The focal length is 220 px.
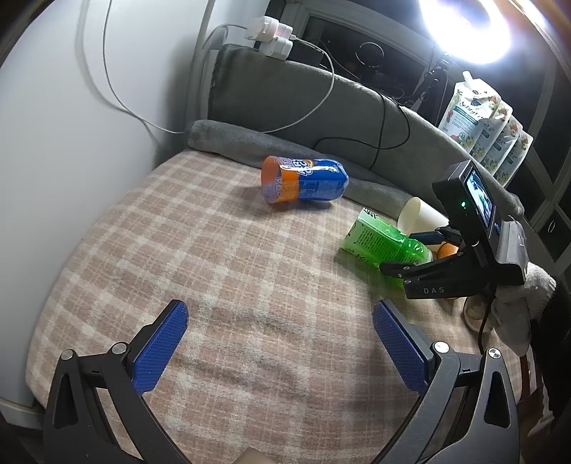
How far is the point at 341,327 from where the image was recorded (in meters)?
0.204

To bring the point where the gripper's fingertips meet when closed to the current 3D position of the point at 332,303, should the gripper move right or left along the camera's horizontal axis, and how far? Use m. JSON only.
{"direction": "right", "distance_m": 0.056}

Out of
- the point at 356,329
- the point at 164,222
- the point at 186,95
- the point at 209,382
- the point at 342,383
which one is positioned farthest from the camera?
the point at 186,95

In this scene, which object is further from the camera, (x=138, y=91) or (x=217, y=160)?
(x=217, y=160)

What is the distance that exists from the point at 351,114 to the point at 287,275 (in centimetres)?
29.2

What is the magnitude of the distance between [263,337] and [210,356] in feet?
0.165

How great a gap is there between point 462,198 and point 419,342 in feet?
0.418

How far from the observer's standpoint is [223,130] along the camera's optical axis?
0.336 metres

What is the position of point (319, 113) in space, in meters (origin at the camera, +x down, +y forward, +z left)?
(-0.217, 0.337, -0.067)

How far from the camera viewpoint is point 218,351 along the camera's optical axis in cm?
15.6

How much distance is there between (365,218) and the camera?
0.831ft

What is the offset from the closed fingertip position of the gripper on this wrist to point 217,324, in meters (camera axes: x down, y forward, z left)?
(0.040, 0.042, 0.054)

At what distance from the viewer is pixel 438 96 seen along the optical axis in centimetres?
31.5

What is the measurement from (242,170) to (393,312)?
12.61 inches

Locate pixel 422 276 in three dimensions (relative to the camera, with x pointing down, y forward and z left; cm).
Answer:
(3.8, 17.8, -13.5)

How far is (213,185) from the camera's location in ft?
0.995

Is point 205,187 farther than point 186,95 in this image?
No

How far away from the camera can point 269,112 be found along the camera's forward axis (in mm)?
354

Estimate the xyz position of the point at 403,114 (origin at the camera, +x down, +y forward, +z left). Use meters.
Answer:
(-0.215, 0.297, -0.213)

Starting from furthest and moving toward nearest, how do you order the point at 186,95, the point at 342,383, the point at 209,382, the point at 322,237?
1. the point at 186,95
2. the point at 322,237
3. the point at 342,383
4. the point at 209,382

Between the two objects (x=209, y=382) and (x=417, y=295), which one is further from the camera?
(x=417, y=295)

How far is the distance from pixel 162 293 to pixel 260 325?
94 millimetres

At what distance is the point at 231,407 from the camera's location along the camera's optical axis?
0.418 ft

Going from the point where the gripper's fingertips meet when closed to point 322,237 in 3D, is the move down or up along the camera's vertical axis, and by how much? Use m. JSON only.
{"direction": "up", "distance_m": 0.034}

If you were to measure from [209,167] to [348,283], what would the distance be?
27.1 centimetres

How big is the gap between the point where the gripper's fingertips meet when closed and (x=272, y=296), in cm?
8.2

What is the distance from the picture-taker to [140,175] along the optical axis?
322 mm
